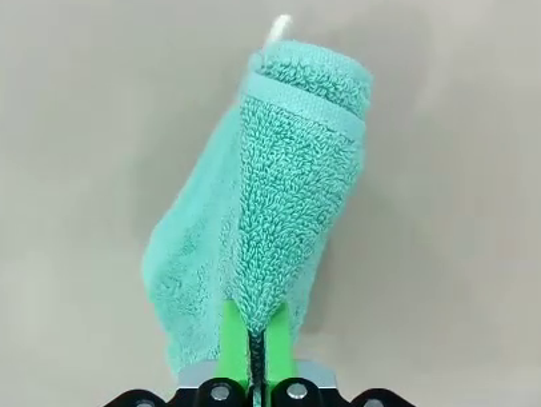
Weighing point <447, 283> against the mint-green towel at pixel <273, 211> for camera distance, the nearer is the mint-green towel at pixel <273, 211>.
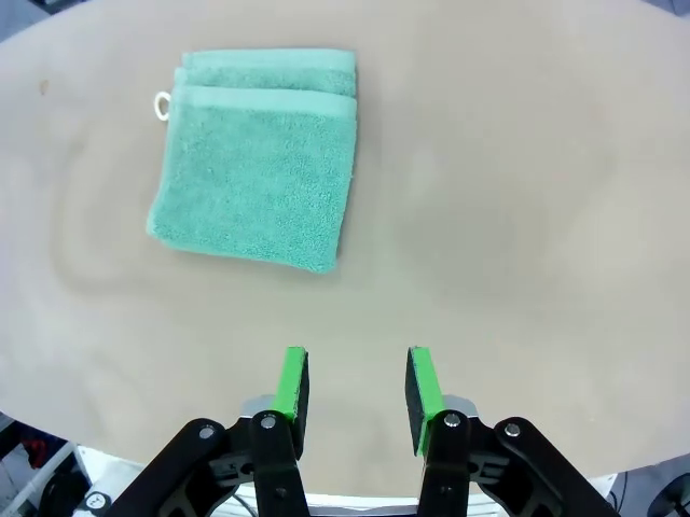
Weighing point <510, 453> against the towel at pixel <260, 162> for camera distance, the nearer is point <510, 453>.
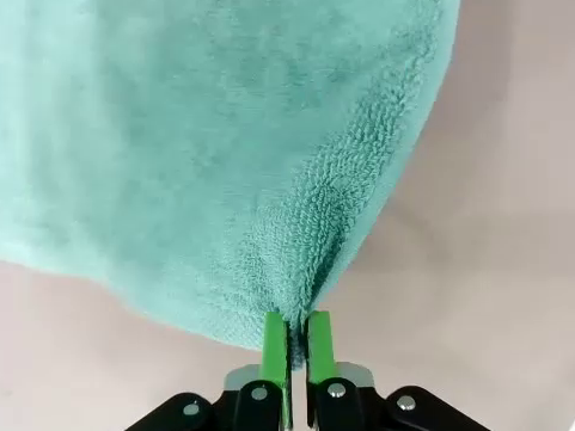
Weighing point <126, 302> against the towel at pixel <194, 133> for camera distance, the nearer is the towel at pixel <194, 133>.
